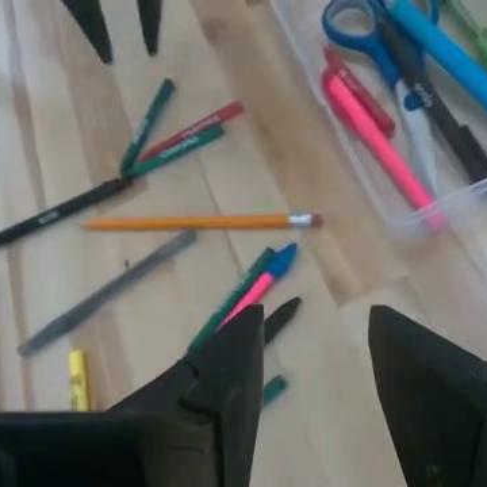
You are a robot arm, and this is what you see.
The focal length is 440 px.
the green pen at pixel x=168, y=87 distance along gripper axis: 28.3 cm
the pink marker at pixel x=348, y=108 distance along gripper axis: 20.4 cm
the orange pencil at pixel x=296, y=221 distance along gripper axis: 17.0 cm
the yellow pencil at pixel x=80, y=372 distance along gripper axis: 14.3 cm
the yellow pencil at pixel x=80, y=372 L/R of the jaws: left
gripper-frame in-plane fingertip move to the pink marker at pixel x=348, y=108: 3.6 cm to the right and 3.9 cm up
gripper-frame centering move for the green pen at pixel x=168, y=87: 9.9 cm to the left and 5.2 cm up
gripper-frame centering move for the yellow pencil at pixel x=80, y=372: 13.9 cm to the left and 12.2 cm down
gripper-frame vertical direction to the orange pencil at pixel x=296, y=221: down
